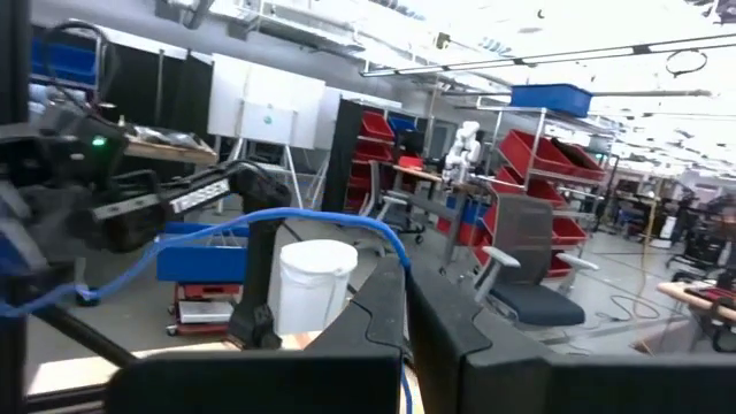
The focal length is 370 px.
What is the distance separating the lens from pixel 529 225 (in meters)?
2.452

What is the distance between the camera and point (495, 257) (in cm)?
207.2

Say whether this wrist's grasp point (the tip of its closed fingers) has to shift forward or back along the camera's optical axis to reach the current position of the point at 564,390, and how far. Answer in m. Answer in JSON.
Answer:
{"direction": "back", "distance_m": 0.073}

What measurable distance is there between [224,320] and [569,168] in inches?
114.45

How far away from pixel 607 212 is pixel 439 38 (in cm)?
353.3

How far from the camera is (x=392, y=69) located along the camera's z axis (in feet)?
17.992

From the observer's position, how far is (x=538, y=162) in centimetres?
298.0

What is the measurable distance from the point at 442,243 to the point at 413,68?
8.377 feet

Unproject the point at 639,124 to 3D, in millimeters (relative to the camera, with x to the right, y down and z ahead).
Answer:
(3549, -1108, 4838)

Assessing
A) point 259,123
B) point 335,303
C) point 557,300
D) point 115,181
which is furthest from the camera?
point 259,123

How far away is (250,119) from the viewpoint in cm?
456.9

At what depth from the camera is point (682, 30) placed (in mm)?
3386

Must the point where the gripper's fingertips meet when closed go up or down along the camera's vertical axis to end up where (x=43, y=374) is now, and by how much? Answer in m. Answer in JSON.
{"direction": "down", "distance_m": 0.277}

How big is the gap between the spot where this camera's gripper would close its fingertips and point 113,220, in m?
0.323

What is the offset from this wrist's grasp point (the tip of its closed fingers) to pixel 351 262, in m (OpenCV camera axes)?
(-0.108, 0.266, 1.867)

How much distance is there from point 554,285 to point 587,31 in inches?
116.24

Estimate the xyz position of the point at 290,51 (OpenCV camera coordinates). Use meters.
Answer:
(-1.110, -2.208, 5.182)

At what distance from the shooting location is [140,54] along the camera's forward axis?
3.722 metres

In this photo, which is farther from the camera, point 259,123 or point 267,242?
point 259,123

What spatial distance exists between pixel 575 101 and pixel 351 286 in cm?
231.0

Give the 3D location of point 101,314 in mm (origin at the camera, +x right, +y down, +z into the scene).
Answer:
(-1501, 590, 2062)

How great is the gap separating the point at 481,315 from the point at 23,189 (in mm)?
383

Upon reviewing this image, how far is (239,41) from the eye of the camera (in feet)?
16.088

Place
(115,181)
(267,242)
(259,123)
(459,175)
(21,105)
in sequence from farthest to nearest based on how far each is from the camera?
(259,123) → (459,175) → (267,242) → (21,105) → (115,181)

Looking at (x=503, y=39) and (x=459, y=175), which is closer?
(x=459, y=175)

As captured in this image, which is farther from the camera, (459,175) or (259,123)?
(259,123)

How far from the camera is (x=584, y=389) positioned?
0.118ft
